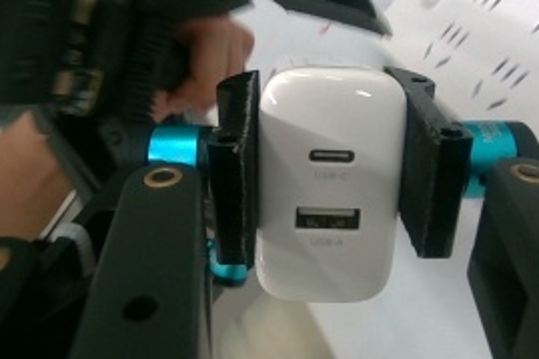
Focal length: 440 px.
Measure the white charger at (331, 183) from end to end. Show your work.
True span: about 5.4 cm
Edge pixels: (329, 302), (333, 69)
Apparent span = sqrt((333 - 329)^2 + (302 - 69)^2) = 233 px
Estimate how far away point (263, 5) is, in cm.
48.7
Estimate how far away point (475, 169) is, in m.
0.083
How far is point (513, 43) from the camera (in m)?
0.204
